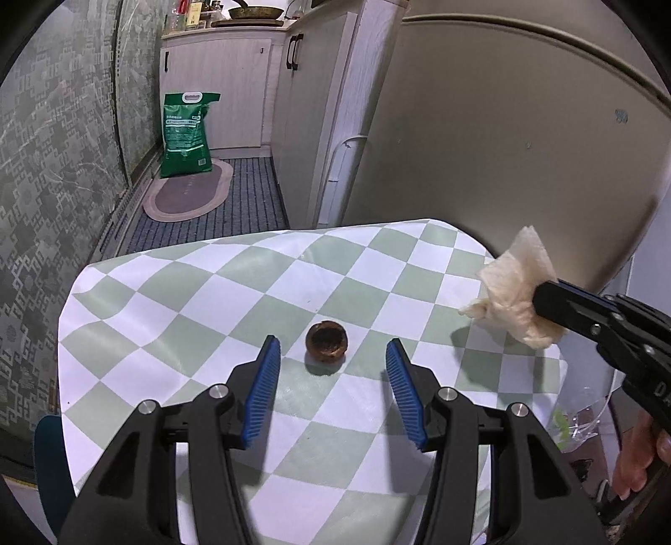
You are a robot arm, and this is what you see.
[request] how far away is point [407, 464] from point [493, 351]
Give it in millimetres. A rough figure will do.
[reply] 93
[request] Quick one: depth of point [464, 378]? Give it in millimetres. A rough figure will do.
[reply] 124
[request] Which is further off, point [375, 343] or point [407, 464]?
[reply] point [375, 343]
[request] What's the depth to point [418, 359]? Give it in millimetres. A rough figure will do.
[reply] 131
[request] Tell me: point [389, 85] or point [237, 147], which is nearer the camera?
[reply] point [389, 85]
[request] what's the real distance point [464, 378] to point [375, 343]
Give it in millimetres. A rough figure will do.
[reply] 56
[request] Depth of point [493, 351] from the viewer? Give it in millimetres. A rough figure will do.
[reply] 137
